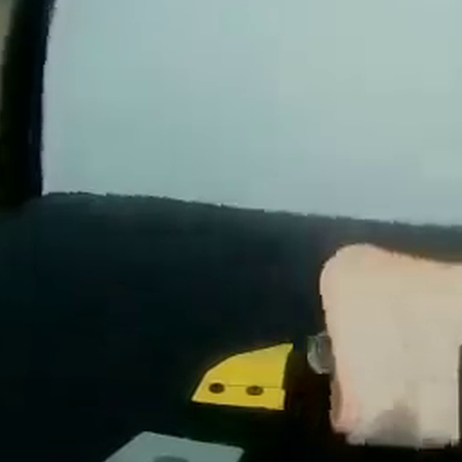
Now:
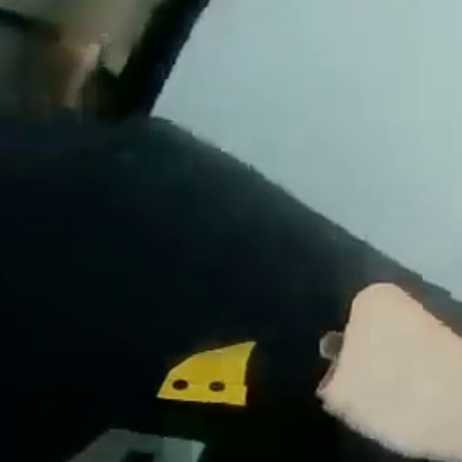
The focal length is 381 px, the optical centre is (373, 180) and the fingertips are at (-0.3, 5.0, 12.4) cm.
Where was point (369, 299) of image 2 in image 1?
[336, 273]
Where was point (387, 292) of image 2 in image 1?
[359, 256]
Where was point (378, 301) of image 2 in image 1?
[348, 272]
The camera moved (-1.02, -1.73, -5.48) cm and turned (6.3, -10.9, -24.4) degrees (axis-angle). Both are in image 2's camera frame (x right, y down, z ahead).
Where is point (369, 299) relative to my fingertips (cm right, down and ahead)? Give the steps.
Match in image 1: (336, 273)
Lens distortion: too large to triangulate
Depth: about 30.4 cm
Right of the camera: about -0.4 cm
Down from the camera: about 9.8 cm
From the fingertips = (right, down, depth) - fingertips = (-0.4, 9.8, 30.4) - (-0.3, 5.0, 12.4) = (-0.1, 4.8, 18.0) cm
Would closing now pinch that exact spot? no
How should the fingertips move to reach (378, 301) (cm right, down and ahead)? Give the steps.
Match in image 1: (348, 272)
Lens distortion: too large to triangulate
Depth: about 30.5 cm
Right of the camera: about 0.4 cm
Down from the camera: about 10.0 cm
From the fingertips = (right, down, depth) - fingertips = (0.4, 10.0, 30.5) - (-0.3, 5.0, 12.4) = (0.7, 5.0, 18.1) cm
Would closing now pinch that exact spot? no
